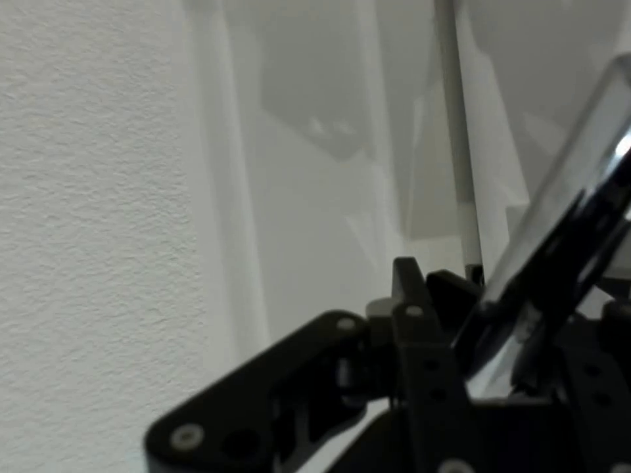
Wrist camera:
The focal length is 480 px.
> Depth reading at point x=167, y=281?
~31.3 cm
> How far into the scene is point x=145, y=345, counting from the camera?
~30.9 cm
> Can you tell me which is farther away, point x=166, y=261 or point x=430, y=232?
point x=166, y=261
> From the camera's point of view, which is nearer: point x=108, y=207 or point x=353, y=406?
point x=353, y=406
